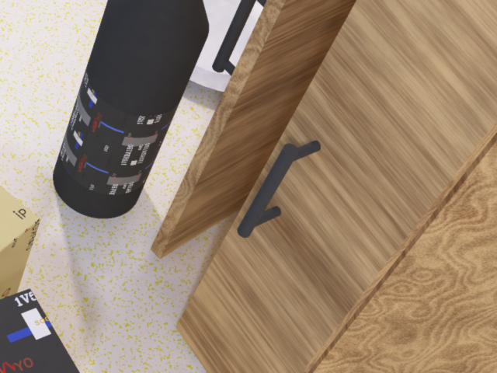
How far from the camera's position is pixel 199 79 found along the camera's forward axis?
46.42 inches

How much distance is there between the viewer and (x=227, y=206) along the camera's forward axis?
1070mm

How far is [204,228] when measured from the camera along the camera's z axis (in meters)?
1.070

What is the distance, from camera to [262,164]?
105.0 cm

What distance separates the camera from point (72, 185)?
1.024 m

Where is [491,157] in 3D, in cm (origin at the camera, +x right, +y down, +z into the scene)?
(15.0, -1.8, 67.0)

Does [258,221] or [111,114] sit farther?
[111,114]

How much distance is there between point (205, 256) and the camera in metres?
1.064

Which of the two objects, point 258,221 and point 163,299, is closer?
point 258,221

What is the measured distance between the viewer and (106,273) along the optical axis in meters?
1.014

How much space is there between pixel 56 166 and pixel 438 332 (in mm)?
412

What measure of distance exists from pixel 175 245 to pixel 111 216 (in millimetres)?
69

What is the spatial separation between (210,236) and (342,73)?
0.393 metres

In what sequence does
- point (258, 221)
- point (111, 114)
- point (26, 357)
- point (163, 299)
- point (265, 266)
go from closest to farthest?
1. point (26, 357)
2. point (258, 221)
3. point (265, 266)
4. point (111, 114)
5. point (163, 299)

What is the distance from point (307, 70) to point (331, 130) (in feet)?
0.652

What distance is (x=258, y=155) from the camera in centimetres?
101.8

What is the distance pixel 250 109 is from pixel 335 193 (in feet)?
0.547

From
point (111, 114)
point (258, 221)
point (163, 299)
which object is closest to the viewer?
point (258, 221)

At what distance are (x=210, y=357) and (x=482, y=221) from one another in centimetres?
33.6

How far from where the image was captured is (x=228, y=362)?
949 mm

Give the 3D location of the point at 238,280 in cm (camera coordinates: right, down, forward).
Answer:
(-0.8, 7.7, 89.5)

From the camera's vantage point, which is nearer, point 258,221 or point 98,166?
point 258,221

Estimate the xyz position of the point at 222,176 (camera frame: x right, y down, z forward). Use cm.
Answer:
(-2.4, -1.0, 98.6)
